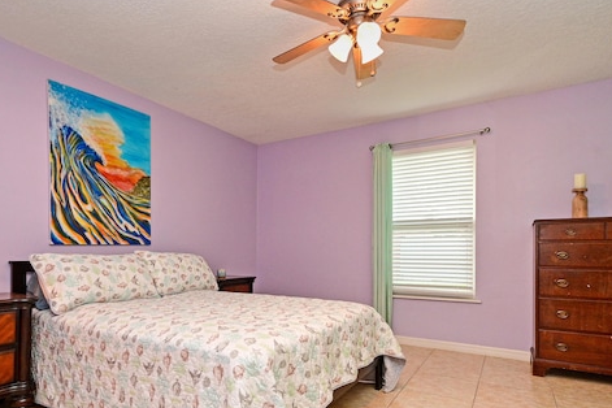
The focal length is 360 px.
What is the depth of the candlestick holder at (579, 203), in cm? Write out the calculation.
Endpoints: (580, 189), (579, 218)
Real size: about 23.6 cm
Apparent size = sqrt((580 - 579)^2 + (218 - 189)^2) = 29 px
Distance from the camera = focal length * real size / apparent size = 360 * 23.6 / 29 = 293.0 cm
